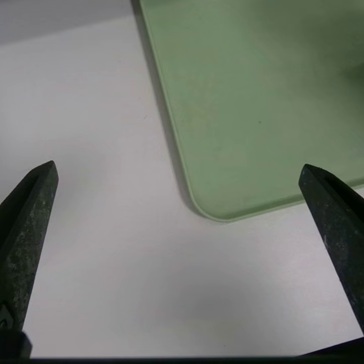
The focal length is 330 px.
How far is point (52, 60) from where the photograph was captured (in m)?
0.31

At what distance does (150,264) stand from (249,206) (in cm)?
11.0

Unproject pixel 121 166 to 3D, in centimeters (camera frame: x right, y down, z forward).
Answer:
(-5.9, -1.5, 31.1)

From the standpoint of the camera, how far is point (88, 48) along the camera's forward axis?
0.32 m

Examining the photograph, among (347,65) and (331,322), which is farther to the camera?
(347,65)

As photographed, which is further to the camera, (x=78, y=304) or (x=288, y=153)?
(x=288, y=153)

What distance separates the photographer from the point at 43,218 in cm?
11.1

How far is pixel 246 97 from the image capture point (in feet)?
1.09

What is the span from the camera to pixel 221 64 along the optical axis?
0.33 meters

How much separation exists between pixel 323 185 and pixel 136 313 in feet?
0.80

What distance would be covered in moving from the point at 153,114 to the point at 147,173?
0.193 feet

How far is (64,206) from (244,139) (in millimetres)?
187

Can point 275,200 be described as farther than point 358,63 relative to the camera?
No

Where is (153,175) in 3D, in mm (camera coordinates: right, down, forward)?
(-29, -6, 315)

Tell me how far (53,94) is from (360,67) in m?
0.31

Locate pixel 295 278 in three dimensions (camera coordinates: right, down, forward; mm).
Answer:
(109, 94, 325)

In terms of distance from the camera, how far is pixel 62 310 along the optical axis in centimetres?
29.2

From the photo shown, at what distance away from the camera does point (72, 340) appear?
291 mm

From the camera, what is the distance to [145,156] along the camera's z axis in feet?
1.03

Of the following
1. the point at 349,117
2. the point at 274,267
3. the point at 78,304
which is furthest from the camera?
the point at 349,117

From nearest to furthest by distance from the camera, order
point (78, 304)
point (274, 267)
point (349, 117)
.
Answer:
point (78, 304)
point (274, 267)
point (349, 117)

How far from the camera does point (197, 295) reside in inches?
12.22
